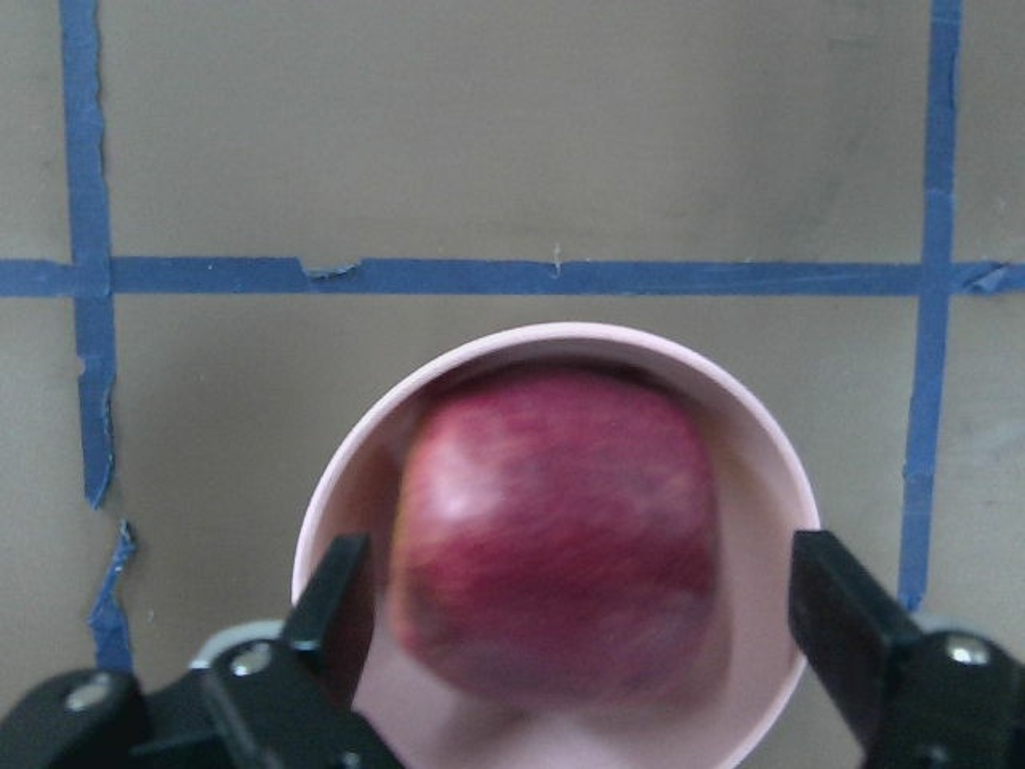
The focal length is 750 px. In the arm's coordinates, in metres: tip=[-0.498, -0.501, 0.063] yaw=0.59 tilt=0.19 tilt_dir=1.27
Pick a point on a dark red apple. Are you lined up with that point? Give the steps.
Dark red apple: pixel (551, 531)
Spot straight below the gripper: (579, 563)
Offset right in the image ≈ -0.007 m
Offset up in the image ≈ 0.008 m
Image right, in the arm's axes = (cos(yaw), sin(yaw)) = (cos(0.59), sin(0.59)) = (0.831, 0.556)
Image up, in the arm's axes = (-sin(yaw), cos(yaw)) = (-0.556, 0.831)
Move = offset right × image right + offset up × image up = -0.007 × (0.831, 0.556) + 0.008 × (-0.556, 0.831) = (-0.010, 0.003) m
Goal = tip + move = (-0.498, -0.501) + (-0.010, 0.003) = (-0.508, -0.498) m
Distance to move = √((-0.010)² + 0.003²) = 0.010 m
Lined up (within 0.02 m)? 0.010 < 0.02, so yes
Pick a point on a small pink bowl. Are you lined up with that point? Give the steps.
Small pink bowl: pixel (338, 497)
Spot straight below the gripper: (579, 563)
Offset right in the image ≈ -0.050 m
Offset up in the image ≈ 0.013 m
Image right, in the arm's axes = (cos(yaw), sin(yaw)) = (cos(0.59), sin(0.59)) = (0.831, 0.556)
Image up, in the arm's axes = (-sin(yaw), cos(yaw)) = (-0.556, 0.831)
Move = offset right × image right + offset up × image up = -0.050 × (0.831, 0.556) + 0.013 × (-0.556, 0.831) = (-0.049, -0.017) m
Goal = tip + move = (-0.498, -0.501) + (-0.049, -0.017) = (-0.547, -0.518) m
Distance to move = √((-0.049)² + (-0.017)²) = 0.052 m
Lined up (within 0.02 m)? 0.052 ≥ 0.02, so no
